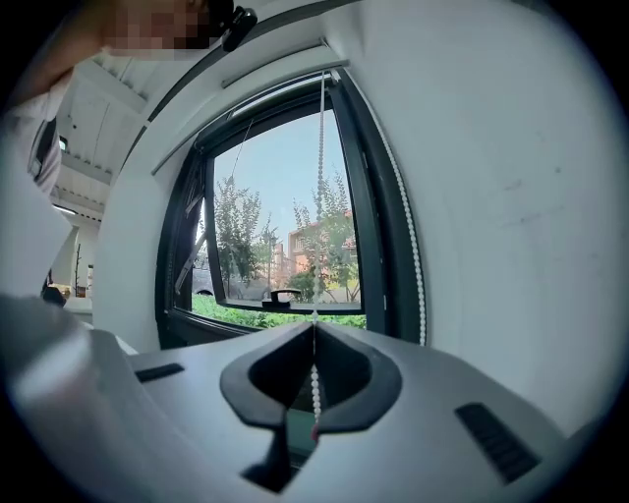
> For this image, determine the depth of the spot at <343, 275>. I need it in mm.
Roughly 461mm
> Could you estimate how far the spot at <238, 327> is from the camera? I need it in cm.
Roughly 29.8cm
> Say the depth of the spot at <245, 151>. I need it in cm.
Roughly 57.2cm
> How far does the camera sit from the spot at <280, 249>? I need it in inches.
Roughly 20.8in
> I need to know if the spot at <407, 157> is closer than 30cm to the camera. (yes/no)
Yes
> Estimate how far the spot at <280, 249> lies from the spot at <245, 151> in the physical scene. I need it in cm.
Roughly 48.9cm
